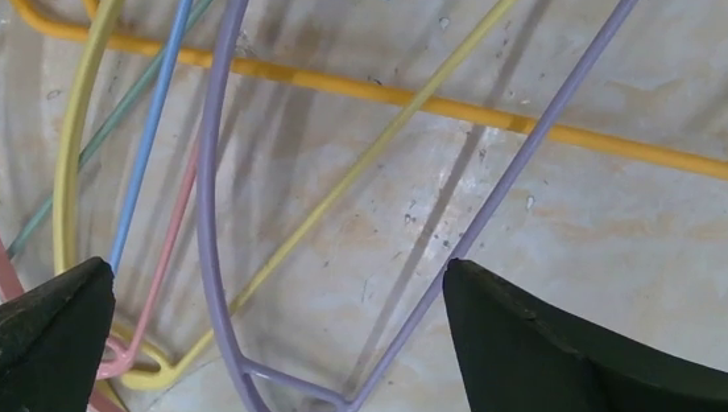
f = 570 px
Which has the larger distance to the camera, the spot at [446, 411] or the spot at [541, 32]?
The spot at [446, 411].
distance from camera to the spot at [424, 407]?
Approx. 28.7 centimetres.
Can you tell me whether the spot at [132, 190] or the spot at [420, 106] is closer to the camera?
The spot at [420, 106].
